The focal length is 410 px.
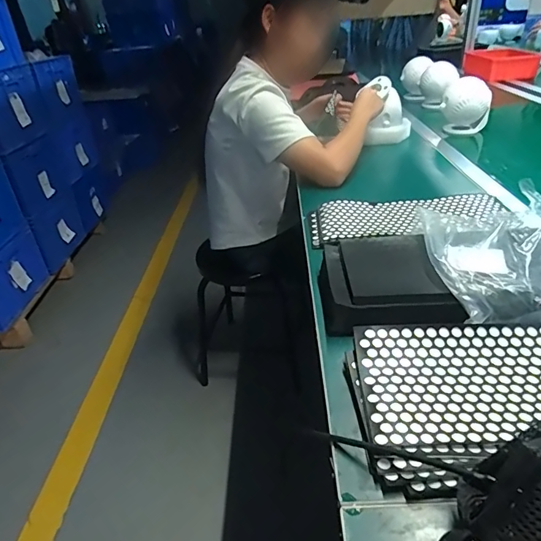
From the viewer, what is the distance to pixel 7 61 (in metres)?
1.599

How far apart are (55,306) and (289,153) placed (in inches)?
60.83

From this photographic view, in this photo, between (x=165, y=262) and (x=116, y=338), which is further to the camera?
(x=165, y=262)

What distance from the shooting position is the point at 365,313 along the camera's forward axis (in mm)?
473

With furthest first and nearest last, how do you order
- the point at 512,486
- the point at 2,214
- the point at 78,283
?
1. the point at 78,283
2. the point at 2,214
3. the point at 512,486

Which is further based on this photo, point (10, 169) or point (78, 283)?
point (78, 283)

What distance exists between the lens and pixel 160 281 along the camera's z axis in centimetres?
188.4

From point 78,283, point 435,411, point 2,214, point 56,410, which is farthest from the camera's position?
point 78,283

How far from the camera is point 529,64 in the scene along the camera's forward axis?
5.231 feet

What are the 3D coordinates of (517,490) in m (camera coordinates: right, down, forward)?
(0.147, 0.131, 0.248)

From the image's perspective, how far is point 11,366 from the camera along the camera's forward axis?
173.3 centimetres

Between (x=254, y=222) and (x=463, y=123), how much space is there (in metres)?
0.617

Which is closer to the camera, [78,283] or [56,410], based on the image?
[56,410]

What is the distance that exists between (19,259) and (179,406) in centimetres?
88.7

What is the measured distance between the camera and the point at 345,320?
0.476 meters

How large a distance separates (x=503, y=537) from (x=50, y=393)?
6.340 feet

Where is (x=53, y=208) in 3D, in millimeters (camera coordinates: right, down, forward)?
(-975, -276, 1860)

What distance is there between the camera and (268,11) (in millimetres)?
895

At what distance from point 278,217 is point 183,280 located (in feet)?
2.804

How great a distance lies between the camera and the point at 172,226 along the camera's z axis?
2243 mm

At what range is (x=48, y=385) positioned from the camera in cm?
179.4

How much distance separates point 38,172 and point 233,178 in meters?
1.169

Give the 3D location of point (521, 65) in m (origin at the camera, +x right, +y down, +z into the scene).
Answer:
(0.966, -0.788, 1.598)
